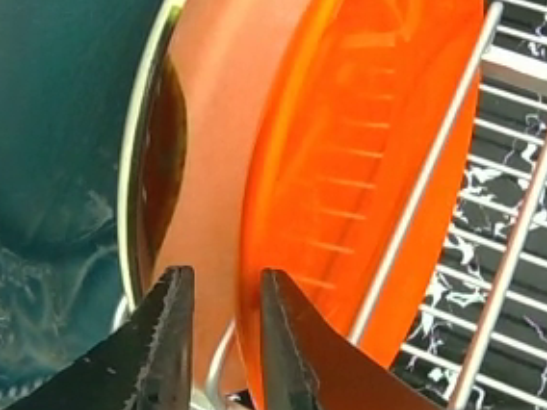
the surface at (507, 351) depth - 42.5 centimetres
the surface at (149, 64) depth from viewpoint - 15.2 centimetres
the surface at (476, 139) vs the surface at (170, 79) farther - the surface at (476, 139)
